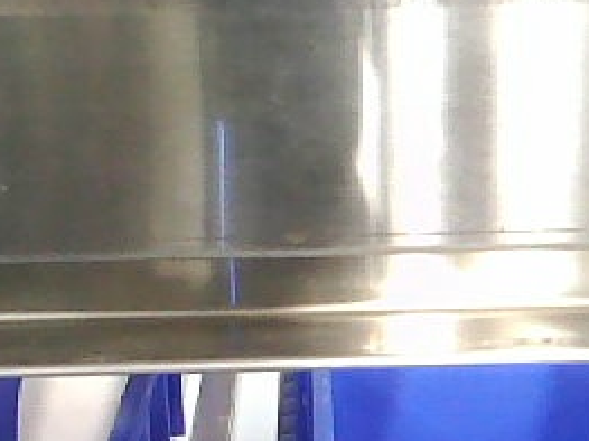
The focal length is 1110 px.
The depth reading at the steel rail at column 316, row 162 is 0.254m.
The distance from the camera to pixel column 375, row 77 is 0.246m.
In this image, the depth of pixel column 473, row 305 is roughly 0.269m.
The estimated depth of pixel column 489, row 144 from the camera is 0.252m.
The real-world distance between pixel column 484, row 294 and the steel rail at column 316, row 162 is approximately 0.054m.
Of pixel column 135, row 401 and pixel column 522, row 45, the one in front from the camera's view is pixel column 522, row 45.
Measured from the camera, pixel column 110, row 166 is 0.255m away.
